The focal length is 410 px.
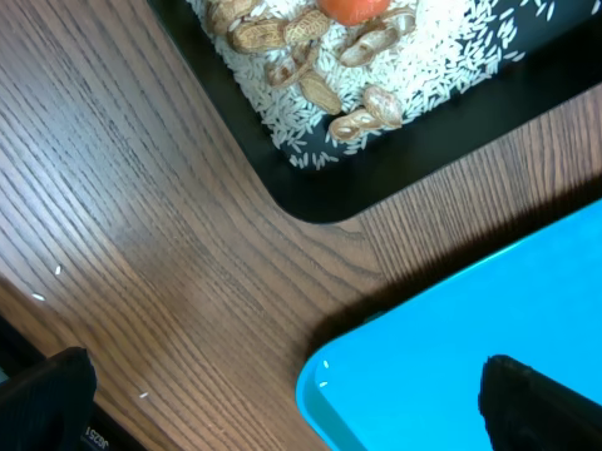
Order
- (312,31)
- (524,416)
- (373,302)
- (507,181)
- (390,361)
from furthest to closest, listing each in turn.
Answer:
(390,361) → (373,302) → (507,181) → (312,31) → (524,416)

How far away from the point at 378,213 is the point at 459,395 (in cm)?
16.1

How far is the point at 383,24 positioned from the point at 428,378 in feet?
0.731

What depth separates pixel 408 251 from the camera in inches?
9.05

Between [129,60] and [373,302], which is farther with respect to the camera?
[373,302]

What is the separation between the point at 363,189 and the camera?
0.181 metres

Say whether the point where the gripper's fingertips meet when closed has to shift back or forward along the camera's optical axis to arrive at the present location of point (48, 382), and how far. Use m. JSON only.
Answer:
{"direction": "back", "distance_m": 0.019}

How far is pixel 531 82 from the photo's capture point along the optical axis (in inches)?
6.94

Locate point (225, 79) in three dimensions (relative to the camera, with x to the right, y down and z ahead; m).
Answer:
(-0.033, -0.063, 0.174)

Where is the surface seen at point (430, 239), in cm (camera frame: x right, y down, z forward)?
(7.2, 0.8, 22.8)

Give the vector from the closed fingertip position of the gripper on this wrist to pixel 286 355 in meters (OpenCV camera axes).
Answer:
(-0.006, 0.048, 0.161)

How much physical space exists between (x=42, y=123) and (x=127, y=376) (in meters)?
0.158

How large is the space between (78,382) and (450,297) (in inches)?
8.34

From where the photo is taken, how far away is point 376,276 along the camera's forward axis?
0.772 ft

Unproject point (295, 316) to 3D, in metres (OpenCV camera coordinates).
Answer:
(-0.004, 0.054, 0.243)

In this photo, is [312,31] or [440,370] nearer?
[312,31]

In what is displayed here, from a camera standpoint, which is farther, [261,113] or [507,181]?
[507,181]

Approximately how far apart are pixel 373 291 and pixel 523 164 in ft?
0.344

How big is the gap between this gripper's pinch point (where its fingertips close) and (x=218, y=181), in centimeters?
12.5

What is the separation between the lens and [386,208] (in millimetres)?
216

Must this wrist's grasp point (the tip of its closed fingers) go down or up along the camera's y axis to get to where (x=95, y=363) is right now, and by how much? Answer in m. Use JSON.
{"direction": "down", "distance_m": 0.051}

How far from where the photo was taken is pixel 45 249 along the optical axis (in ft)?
0.678

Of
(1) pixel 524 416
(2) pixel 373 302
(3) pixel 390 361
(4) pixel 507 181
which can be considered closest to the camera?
(1) pixel 524 416

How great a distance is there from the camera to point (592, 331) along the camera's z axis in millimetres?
274

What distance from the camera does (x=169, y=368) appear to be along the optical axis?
9.91 inches

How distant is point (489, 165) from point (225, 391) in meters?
0.209

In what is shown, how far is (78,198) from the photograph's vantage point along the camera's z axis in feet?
0.645
